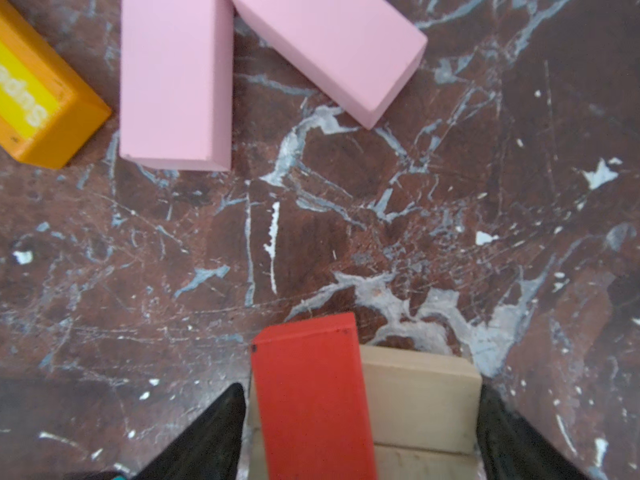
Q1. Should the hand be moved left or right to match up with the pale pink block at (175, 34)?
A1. Left.

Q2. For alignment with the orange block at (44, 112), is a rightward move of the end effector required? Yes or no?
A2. No.

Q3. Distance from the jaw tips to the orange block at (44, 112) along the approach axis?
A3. Roughly 33 mm.

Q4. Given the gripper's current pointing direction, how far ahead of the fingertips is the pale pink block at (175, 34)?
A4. Roughly 42 mm.

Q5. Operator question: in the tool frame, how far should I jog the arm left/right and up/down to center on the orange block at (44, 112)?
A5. 97 mm to the left; 83 mm up.

